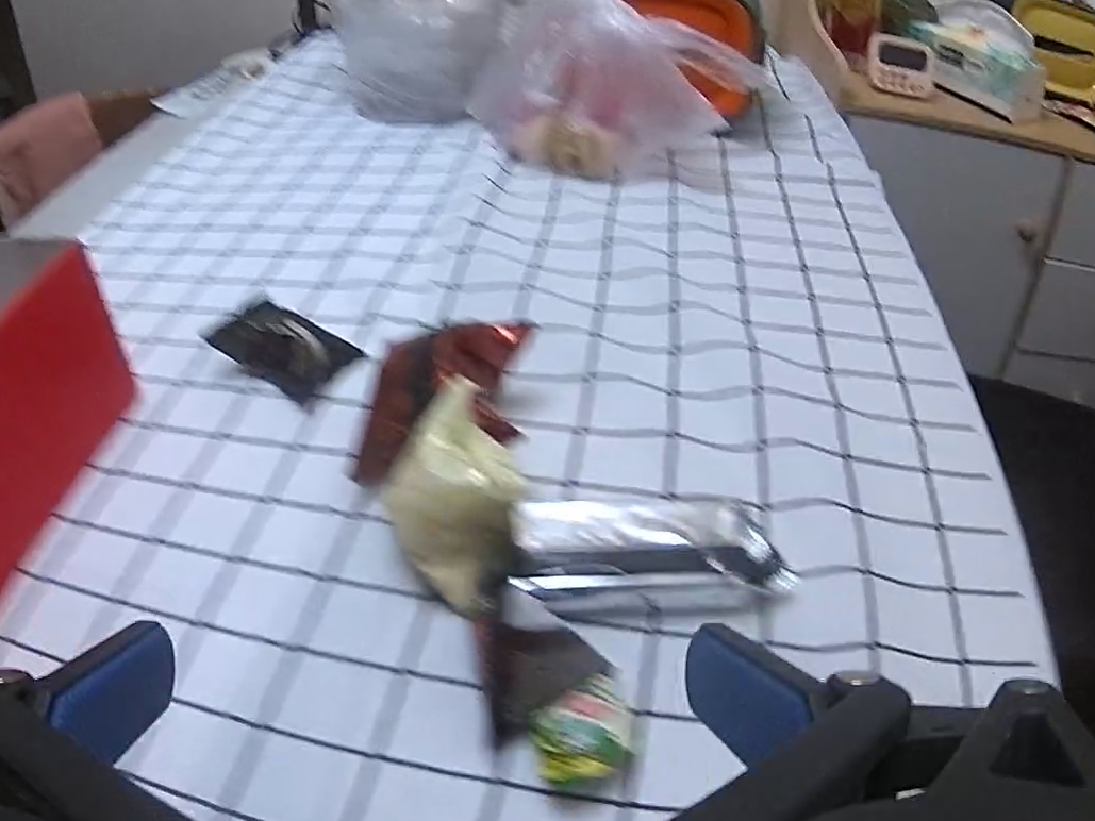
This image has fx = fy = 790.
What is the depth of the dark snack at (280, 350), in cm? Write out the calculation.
Actual size ≈ 4.1 cm
Edges: (263, 377), (303, 317)
Apparent size = √((303 - 263)² + (377 - 317)²) = 72 px
Distance = focal length × actual size / apparent size = 790 × 4.1 / 72 = 45.0 cm
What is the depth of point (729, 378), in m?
0.41
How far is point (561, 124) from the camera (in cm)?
59.8
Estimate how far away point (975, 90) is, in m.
0.67
